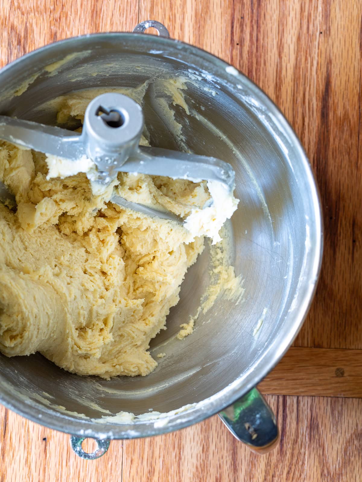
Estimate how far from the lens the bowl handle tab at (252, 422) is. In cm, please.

Maybe 40.3 centimeters.

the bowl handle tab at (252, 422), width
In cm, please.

2.7 centimeters or so.

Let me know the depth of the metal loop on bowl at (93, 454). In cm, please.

The depth is 44.2 centimeters.

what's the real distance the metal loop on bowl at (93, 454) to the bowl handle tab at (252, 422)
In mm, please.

Best guess: 113 millimeters.

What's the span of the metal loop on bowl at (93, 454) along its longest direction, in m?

0.025 meters or so.

